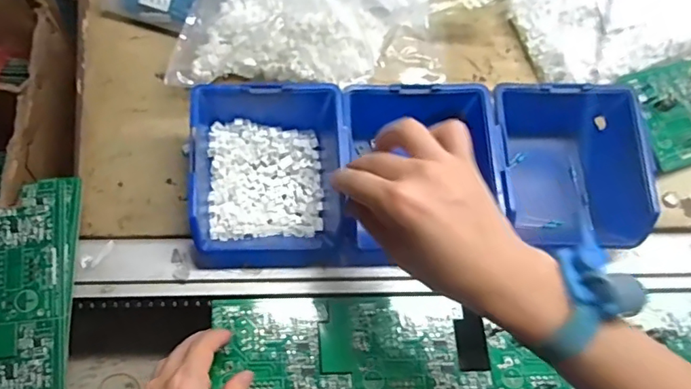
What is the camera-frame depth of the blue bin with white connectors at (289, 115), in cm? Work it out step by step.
Edge pixels: (264, 84), (264, 267)
Real span parallel to the image plane: about 14.9 cm
Apparent span = 267 - 84 = 183 px
Focal length: about 520 px
Depth = focal length * real span / apparent span = 520 * 14.9 / 183 = 42.3 cm
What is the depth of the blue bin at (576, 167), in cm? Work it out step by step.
Edge pixels: (570, 85), (570, 247)
Real span parallel to the image plane: about 13.8 cm
Apparent span = 247 - 85 = 162 px
Depth = focal length * real span / apparent span = 520 * 13.8 / 162 = 44.3 cm
